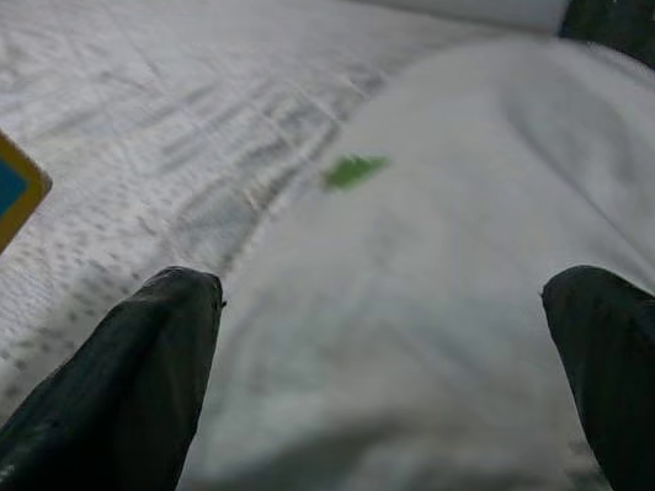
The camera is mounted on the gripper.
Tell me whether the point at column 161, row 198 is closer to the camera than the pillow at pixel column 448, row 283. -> Nope
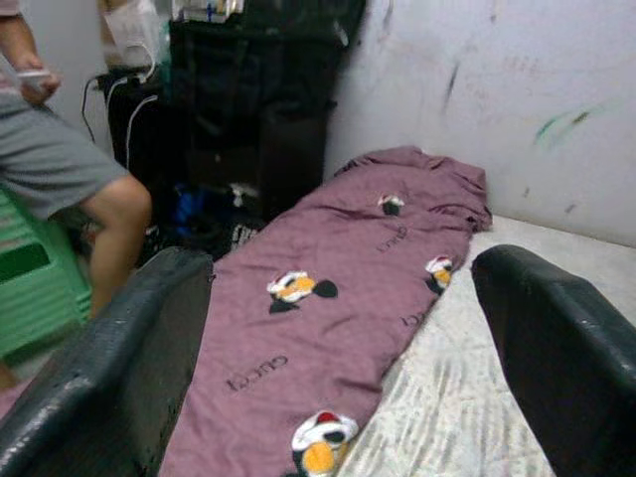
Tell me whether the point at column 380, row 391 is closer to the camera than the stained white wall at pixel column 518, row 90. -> Yep
